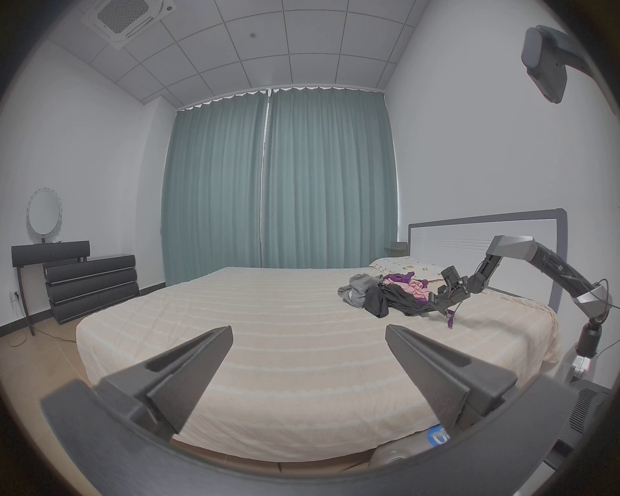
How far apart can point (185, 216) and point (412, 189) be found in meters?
2.843

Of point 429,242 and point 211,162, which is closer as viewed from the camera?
point 429,242

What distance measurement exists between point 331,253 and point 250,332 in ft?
5.108

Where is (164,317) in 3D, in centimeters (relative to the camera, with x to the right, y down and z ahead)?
(-57.5, 27.7, 50.3)

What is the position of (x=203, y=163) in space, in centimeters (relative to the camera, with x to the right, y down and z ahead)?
(-145.8, -116.7, 191.1)

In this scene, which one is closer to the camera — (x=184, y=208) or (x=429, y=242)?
(x=429, y=242)

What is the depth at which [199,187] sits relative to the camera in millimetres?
1929

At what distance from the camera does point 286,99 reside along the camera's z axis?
1847 mm

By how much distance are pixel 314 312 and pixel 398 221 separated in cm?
179.1

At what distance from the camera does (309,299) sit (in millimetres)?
825

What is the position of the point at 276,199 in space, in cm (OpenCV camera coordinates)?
(-39.7, -58.7, 193.9)

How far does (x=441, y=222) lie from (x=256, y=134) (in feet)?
7.572

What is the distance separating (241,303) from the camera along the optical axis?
742mm

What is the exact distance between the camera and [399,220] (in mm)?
1919

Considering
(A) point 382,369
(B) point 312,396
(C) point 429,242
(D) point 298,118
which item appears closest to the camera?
(B) point 312,396

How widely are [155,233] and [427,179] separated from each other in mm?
3429

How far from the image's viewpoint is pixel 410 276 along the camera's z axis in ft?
2.609

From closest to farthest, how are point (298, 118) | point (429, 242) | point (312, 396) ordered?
1. point (312, 396)
2. point (429, 242)
3. point (298, 118)

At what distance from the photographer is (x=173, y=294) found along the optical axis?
2.499ft

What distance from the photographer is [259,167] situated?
191.2 cm

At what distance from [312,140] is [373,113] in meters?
1.004

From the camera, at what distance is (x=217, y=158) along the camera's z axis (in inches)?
75.02

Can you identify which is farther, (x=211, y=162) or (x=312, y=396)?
(x=211, y=162)
